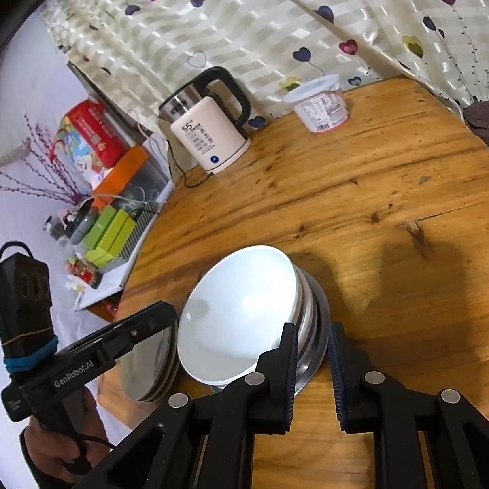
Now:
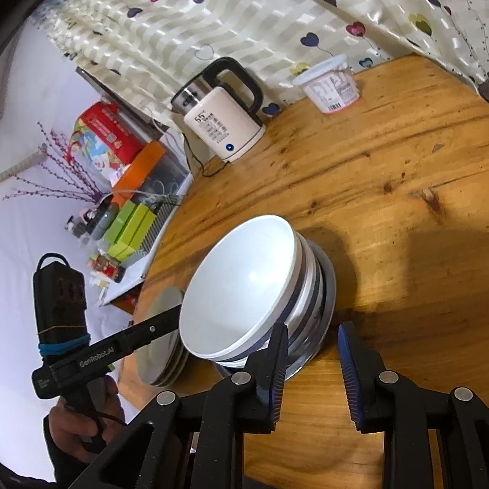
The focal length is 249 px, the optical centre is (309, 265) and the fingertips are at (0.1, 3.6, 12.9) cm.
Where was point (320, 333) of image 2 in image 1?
[317, 359]
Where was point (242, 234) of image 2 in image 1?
[238, 261]
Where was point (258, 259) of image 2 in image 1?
[255, 290]
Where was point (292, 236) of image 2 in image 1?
[293, 271]
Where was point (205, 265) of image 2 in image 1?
[200, 290]
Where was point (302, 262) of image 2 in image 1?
[302, 297]
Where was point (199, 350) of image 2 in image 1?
[200, 376]
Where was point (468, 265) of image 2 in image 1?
[450, 297]
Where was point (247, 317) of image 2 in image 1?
[246, 349]
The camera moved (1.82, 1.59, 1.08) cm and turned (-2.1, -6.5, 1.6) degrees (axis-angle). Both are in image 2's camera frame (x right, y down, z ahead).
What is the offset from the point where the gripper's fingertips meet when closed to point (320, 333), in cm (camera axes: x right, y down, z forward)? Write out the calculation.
In image 1: (317, 359)
Lens distortion: small
Without the rotation = (317, 359) rotated by (2.1, 6.5, -1.6) degrees = (348, 349)
Disparity in x = 348 - 320 = 28 px
Pixels from centre = 348 - 309 = 39 px
Depth = (focal length * move right - pixels from centre * move ahead) / disparity = (249 * 1.82 - 39 * 1.08) / 28 = (453.18 - 42.12) / 28 = 411.06 / 28 = 14.7 cm
Right of the camera = (x - centre x) * depth / focal length = (320 - 309) * 14.7 / 249 = 0.6 cm
Down from the camera = (y - centre y) * depth / focal length = (333 - 265) * 14.7 / 249 = 4.0 cm
Offset = (right, down, depth) - fingertips = (0.6, 4.0, 14.7) - (0.1, 3.6, 12.9) = (0.5, 0.4, 1.8) cm
If I closed now, would that point be between the fingertips? no
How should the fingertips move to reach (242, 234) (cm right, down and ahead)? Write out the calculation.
In image 1: (238, 261)
Lens distortion: small
Without the rotation = (238, 261) rotated by (2.1, 6.5, -1.6) degrees = (267, 254)
Disparity in x = 267 - 242 = 25 px
Pixels from centre = 267 - 309 = -42 px
Depth = (focal length * move right - pixels from centre * move ahead) / disparity = (249 * 1.82 - (-42) * 1.08) / 25 = (453.18 - (-45.36)) / 25 = 498.54 / 25 = 19.9 cm
Right of the camera: about -5.5 cm
Down from the camera: about -2.6 cm
Offset = (right, down, depth) - fingertips = (-5.5, -2.6, 19.9) - (0.1, 3.6, 12.9) = (-5.6, -6.2, 7.0) cm
If I closed now, would that point be between the fingertips? no
